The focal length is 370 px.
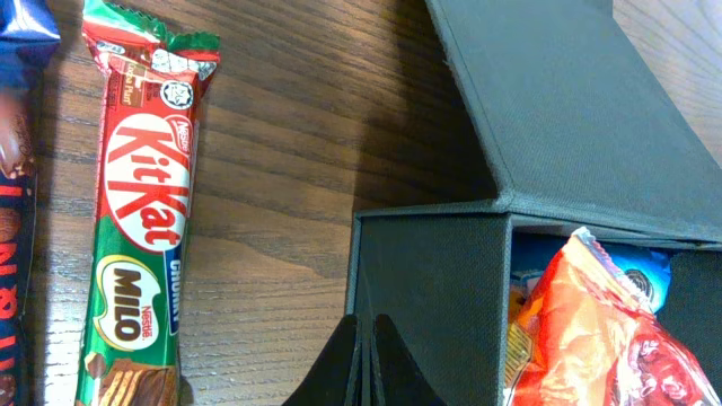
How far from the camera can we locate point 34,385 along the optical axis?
0.11 metres

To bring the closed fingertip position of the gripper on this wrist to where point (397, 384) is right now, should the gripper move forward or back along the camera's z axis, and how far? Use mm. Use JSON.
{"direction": "back", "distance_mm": 36}

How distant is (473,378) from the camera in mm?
96

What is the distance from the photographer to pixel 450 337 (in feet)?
0.34

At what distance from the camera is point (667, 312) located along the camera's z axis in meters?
0.21

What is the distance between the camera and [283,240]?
0.15m

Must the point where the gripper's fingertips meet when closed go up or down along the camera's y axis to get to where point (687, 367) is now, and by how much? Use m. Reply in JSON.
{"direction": "down", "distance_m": 0.021}

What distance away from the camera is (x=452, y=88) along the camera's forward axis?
19.6 centimetres

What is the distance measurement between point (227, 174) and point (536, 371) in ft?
0.41

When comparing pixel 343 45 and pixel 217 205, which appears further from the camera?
pixel 343 45

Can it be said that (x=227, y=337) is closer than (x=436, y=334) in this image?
No

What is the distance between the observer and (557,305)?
0.11m

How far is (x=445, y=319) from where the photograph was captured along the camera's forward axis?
107mm

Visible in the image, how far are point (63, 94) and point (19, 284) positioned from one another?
0.193 feet

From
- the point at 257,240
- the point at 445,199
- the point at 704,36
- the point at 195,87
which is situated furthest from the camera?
the point at 704,36

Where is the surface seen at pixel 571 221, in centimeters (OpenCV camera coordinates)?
(6.5, 0.5, 11.4)

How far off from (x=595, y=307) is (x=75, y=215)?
16.5 cm

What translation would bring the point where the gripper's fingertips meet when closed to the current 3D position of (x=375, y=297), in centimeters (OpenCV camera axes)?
(0.5, 0.3, 4.8)

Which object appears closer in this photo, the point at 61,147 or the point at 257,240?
the point at 61,147

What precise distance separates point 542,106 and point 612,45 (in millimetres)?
155

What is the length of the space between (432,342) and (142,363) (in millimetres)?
85

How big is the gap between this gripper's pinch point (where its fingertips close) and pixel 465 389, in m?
0.03

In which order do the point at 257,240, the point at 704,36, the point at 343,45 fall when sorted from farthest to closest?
the point at 704,36, the point at 343,45, the point at 257,240

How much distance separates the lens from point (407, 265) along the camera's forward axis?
127 millimetres

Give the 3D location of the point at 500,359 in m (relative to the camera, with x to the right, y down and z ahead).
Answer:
(0.034, 0.038, 0.090)

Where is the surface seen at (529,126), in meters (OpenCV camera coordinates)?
(0.056, -0.026, 0.122)

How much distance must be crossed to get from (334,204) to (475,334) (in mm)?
83
